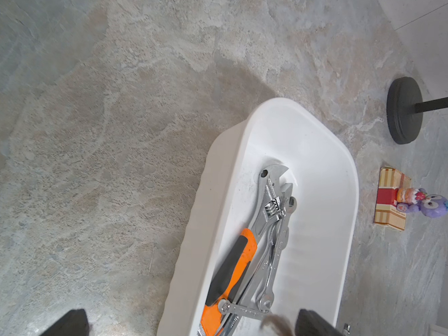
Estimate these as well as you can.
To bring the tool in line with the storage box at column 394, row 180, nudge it right.
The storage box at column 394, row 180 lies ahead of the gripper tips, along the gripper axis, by 26.9 centimetres.
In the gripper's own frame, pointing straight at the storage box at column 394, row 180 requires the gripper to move down.
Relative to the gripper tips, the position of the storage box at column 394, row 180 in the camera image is higher.
